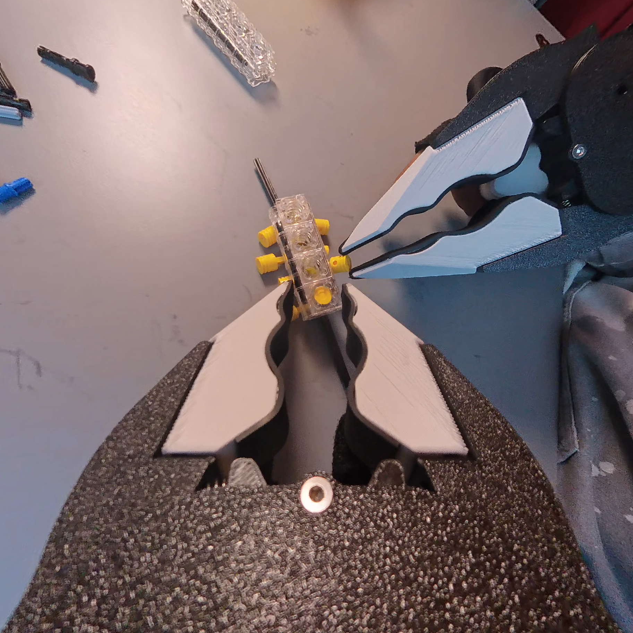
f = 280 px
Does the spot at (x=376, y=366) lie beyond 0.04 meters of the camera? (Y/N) Y
